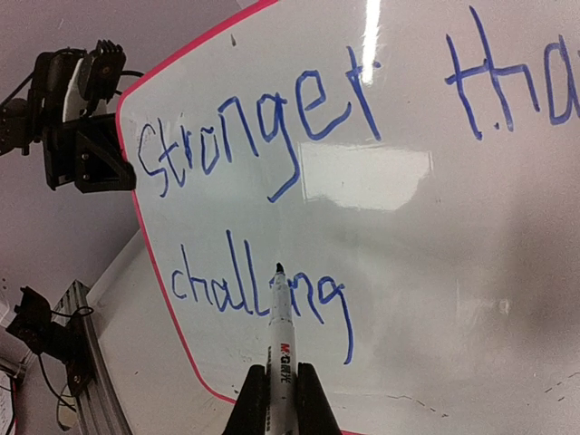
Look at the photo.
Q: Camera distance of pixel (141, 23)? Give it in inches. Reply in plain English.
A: Pixel (141, 23) lies at roughly 22 in from the camera.
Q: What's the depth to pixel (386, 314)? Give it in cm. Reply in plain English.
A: Pixel (386, 314) sits 16 cm from the camera.
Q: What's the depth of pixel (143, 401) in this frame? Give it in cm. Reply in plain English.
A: Seen from the camera, pixel (143, 401) lies at a depth of 34 cm.
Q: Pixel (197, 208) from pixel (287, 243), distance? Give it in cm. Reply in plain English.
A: In the real scene, pixel (197, 208) and pixel (287, 243) are separated by 7 cm, point to point.
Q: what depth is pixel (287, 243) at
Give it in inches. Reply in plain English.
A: Measured from the camera, pixel (287, 243) is 7 in away.
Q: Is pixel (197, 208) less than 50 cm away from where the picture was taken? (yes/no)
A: Yes.
